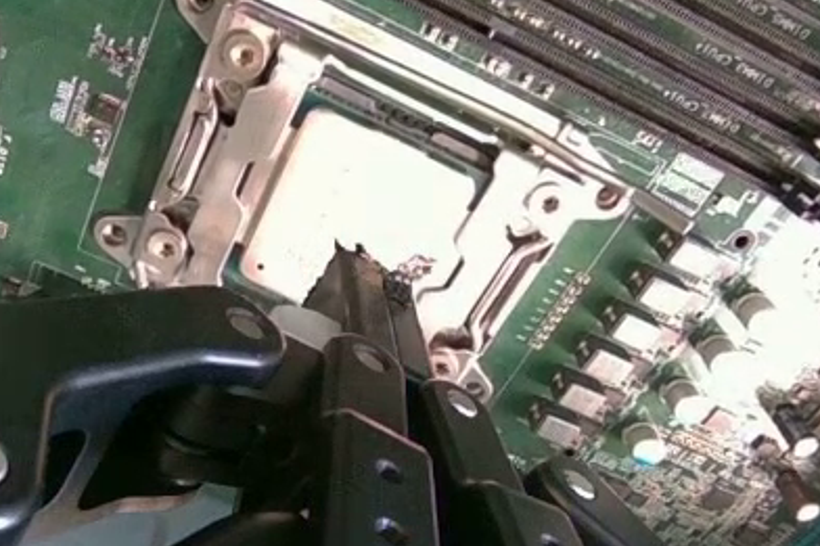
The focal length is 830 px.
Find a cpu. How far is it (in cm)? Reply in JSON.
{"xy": [365, 197], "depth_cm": 17.3}
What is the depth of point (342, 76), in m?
0.163
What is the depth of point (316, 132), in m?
0.167
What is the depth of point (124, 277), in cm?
19.7
